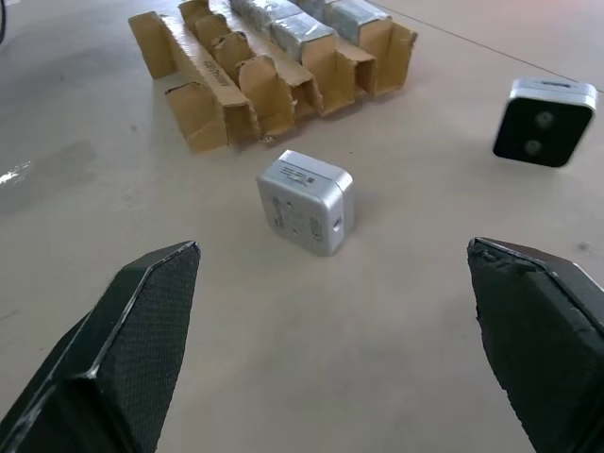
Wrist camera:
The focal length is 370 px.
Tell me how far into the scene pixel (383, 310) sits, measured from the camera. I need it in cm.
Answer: 15.5 centimetres
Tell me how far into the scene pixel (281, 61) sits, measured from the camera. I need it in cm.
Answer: 24.9 centimetres
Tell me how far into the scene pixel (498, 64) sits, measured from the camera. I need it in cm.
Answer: 27.3 centimetres
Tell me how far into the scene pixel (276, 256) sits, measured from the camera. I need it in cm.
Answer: 18.4 centimetres
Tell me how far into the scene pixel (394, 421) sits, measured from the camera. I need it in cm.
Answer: 11.5 centimetres
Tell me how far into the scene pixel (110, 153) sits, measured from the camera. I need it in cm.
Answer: 26.3 centimetres
